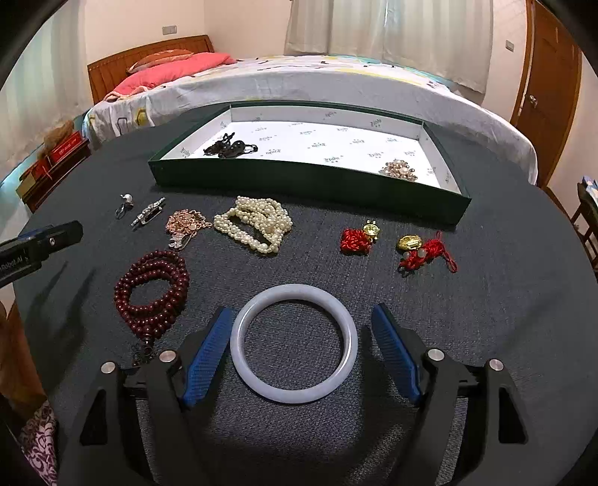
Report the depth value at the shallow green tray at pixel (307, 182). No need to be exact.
around 7 in

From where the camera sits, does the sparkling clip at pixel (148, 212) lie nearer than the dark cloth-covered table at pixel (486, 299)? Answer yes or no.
no

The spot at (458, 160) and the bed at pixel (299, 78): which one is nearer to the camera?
the spot at (458, 160)

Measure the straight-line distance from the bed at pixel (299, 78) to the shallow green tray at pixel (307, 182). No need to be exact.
around 19 in

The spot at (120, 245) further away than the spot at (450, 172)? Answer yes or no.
no

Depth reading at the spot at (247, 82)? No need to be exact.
around 20 in

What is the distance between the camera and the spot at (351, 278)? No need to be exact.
around 6 in

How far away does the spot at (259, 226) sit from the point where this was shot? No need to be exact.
around 6 in

